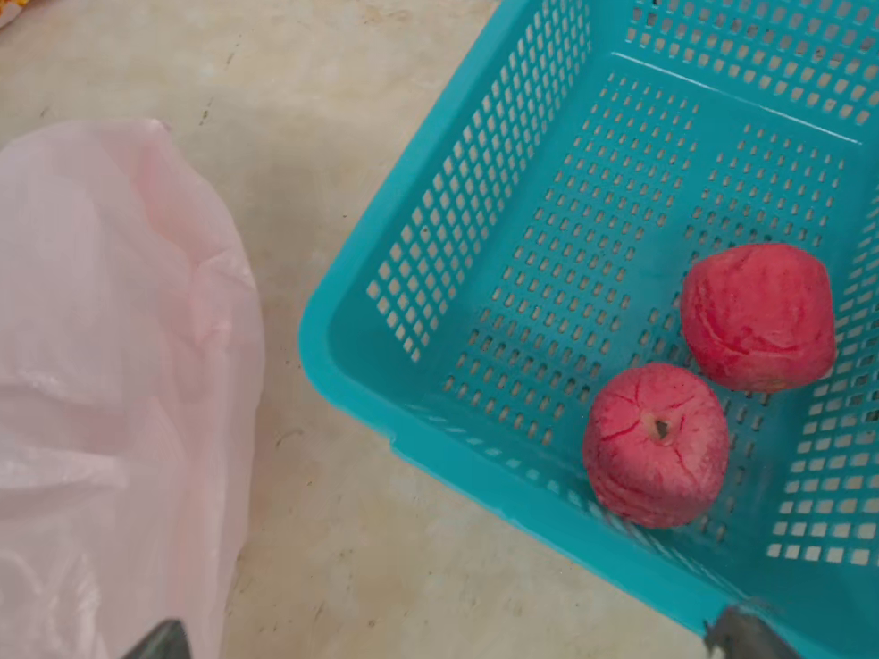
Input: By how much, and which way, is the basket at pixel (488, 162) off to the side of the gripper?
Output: Right 1.2 cm
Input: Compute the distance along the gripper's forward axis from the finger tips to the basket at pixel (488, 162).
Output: 26.4 cm
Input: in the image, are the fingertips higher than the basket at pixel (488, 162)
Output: No
